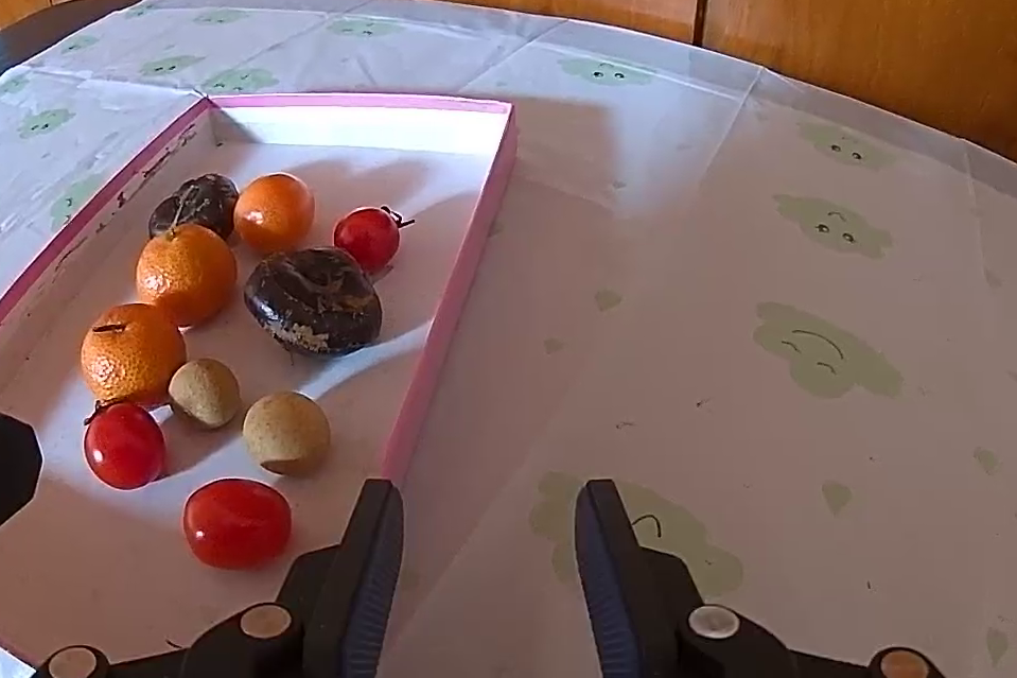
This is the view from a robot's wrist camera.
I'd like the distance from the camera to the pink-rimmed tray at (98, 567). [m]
0.169 meters
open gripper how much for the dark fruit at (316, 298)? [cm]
4.7 centimeters
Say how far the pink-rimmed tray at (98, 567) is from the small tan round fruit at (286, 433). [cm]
7.9 centimeters
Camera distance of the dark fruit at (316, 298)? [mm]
212 millimeters
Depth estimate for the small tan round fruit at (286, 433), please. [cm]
18.5 centimeters
